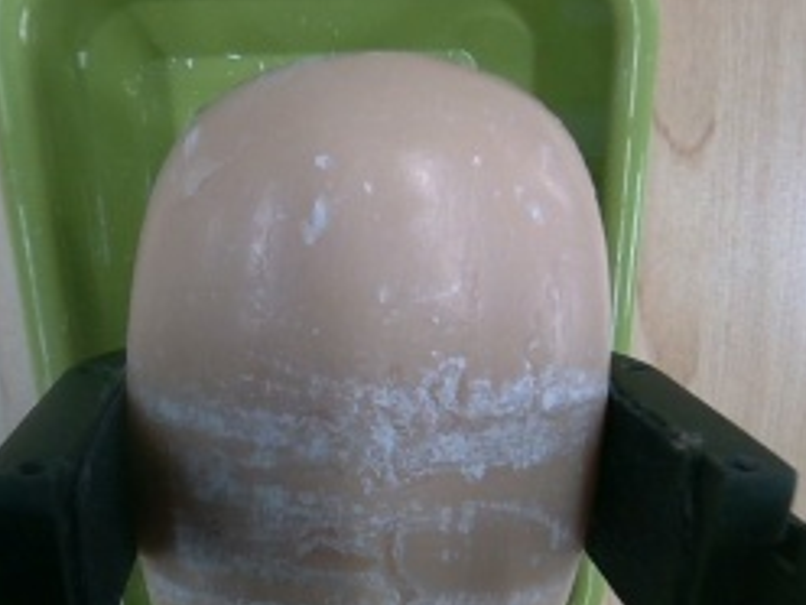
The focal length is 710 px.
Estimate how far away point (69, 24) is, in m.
0.093
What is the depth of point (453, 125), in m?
0.063
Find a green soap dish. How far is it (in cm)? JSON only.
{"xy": [112, 60], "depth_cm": 10.1}
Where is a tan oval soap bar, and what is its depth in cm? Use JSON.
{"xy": [368, 317], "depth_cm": 6.0}
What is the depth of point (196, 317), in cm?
6.4
